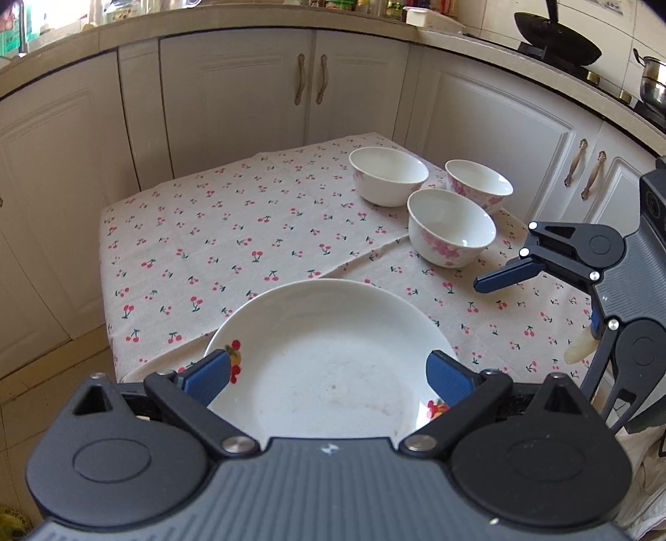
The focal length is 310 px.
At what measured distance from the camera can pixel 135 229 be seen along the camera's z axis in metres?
0.348

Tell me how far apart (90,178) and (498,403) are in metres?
0.753

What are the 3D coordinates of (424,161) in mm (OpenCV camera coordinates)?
(186, -230, 555)

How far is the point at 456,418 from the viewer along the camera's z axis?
0.230 feet

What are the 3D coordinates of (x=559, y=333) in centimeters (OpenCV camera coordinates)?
(26.9, 6.2, 28.6)

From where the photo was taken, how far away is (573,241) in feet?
0.565

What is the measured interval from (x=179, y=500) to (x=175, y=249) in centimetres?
33.7

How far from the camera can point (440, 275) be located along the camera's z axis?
33.7 cm

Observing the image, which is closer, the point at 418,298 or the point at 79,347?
the point at 418,298

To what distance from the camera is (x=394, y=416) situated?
0.207m

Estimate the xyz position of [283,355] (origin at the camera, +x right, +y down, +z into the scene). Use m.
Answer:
(-0.036, 0.059, 0.238)

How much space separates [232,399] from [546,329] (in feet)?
1.083

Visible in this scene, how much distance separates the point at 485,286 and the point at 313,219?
236 millimetres

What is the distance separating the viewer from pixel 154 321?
26.2 centimetres

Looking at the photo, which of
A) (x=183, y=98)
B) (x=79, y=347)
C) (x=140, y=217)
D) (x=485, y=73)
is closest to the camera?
(x=140, y=217)

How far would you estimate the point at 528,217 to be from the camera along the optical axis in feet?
2.487

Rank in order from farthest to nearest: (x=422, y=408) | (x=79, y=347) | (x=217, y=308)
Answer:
(x=79, y=347)
(x=217, y=308)
(x=422, y=408)

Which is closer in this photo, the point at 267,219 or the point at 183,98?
the point at 267,219

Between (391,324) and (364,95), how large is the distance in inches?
33.12

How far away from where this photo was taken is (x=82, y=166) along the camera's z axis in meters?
0.468

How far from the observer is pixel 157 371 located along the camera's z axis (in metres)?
0.227

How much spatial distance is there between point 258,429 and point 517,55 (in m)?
0.896

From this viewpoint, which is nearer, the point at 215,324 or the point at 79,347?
the point at 215,324
